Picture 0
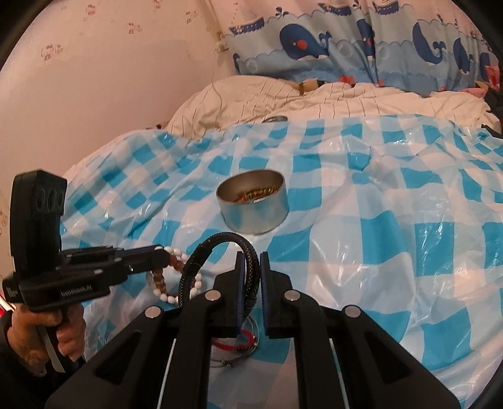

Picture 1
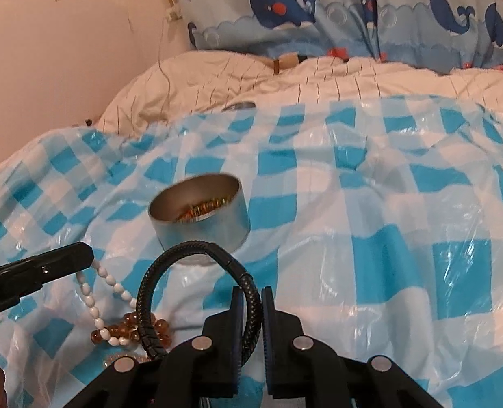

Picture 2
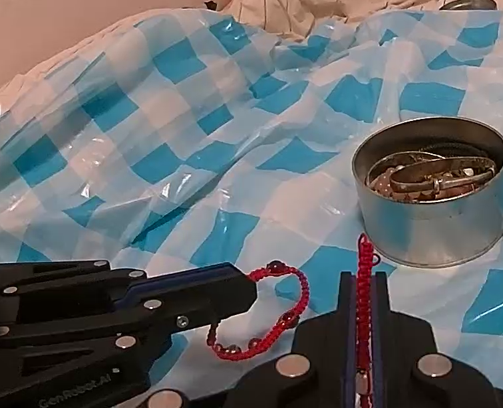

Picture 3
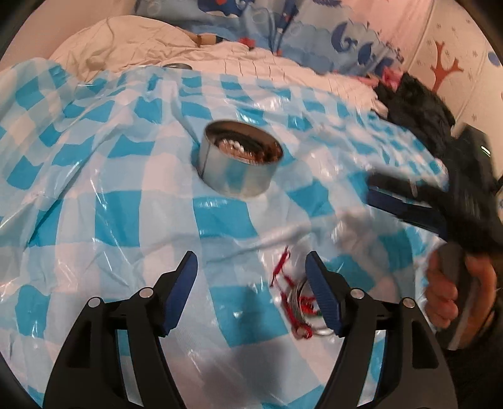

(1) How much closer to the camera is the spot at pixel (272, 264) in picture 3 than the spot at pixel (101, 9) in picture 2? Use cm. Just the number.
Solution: 63.8
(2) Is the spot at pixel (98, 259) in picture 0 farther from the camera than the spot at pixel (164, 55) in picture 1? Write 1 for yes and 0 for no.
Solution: 0
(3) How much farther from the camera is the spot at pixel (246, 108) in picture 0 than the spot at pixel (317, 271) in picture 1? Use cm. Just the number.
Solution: 62.9
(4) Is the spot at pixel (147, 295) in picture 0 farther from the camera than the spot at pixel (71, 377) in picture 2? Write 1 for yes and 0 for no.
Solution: 1
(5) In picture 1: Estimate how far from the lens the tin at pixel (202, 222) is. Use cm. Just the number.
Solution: 21.0
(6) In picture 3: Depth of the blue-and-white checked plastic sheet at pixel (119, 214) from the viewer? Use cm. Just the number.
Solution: 15.6
